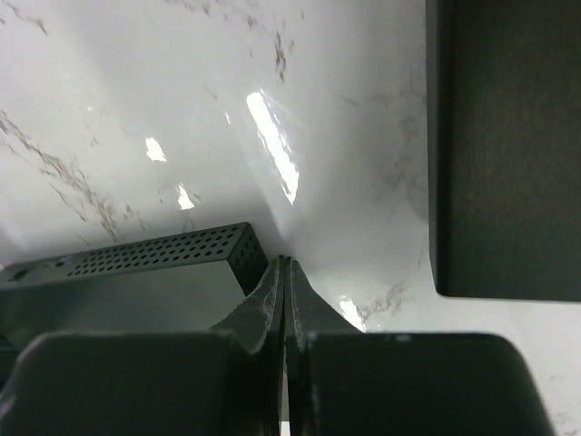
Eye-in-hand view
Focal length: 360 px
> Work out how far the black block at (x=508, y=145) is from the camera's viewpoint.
7.3 cm
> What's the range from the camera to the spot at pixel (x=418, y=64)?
10.1 cm
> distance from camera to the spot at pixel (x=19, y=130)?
14.8 cm
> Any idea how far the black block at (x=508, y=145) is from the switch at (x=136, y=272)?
13.0 cm
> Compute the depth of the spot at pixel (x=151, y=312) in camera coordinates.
15.1 cm
